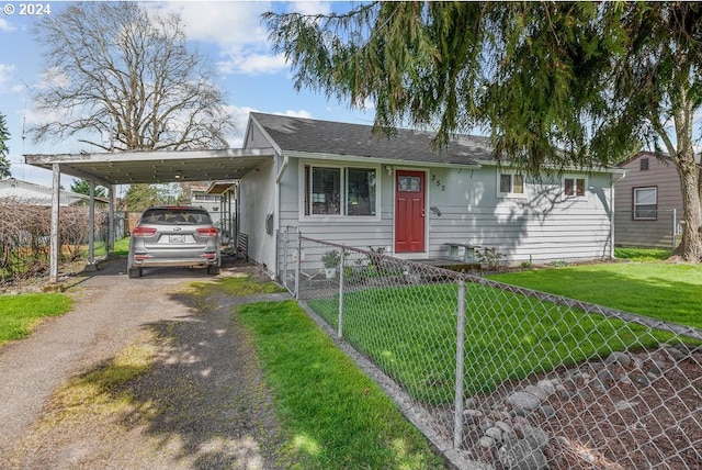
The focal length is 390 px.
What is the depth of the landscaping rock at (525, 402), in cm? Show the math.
Edge pixels: (507, 397), (539, 404)
Physical size ≈ 24.4 cm
Size in the image = √((539 - 507)² + (404 - 397)²) = 33 px
Distance = focal length · physical size / size in the image = 390 · 24.4 / 33 = 288.4 cm
